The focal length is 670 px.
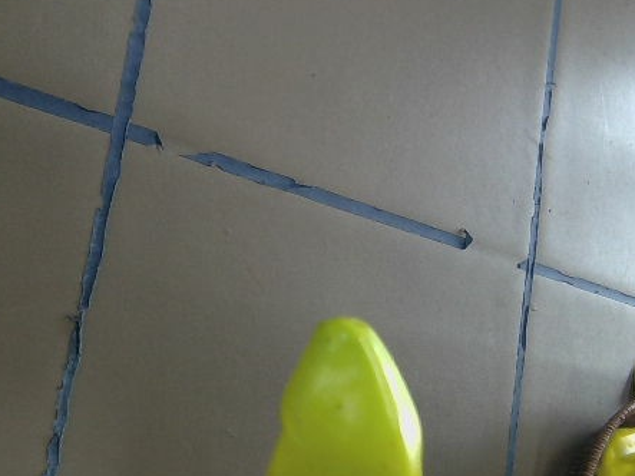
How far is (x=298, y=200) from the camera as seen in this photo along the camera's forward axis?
1.475 ft

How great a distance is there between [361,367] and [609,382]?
1.995 feet

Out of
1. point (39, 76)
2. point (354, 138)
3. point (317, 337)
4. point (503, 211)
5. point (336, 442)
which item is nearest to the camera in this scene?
point (336, 442)

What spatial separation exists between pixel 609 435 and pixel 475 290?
18.7 cm

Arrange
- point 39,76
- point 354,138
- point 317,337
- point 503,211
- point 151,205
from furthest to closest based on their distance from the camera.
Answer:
point 503,211
point 354,138
point 151,205
point 39,76
point 317,337

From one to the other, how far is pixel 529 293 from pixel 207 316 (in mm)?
327

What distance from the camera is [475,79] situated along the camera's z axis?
0.571 m

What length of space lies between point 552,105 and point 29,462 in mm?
536

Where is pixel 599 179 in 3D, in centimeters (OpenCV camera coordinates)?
(28.3, -5.8, 68.7)

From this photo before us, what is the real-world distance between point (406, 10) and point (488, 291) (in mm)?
237

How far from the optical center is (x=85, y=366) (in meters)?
0.353

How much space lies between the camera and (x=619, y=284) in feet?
2.305

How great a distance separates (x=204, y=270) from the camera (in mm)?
402

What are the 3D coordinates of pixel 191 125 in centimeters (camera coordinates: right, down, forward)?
(-7.6, -6.8, 40.2)

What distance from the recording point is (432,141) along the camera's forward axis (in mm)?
535

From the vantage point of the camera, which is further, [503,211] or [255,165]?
[503,211]

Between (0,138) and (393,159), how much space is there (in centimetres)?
28.0

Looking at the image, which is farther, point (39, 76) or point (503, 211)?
point (503, 211)

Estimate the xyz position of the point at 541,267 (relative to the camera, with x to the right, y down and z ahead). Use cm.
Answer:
(20.3, 2.7, 61.8)

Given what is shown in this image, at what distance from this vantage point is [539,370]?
609mm

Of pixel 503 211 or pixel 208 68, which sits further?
pixel 503 211

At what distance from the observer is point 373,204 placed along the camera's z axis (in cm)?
49.2

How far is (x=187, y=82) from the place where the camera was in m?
0.401
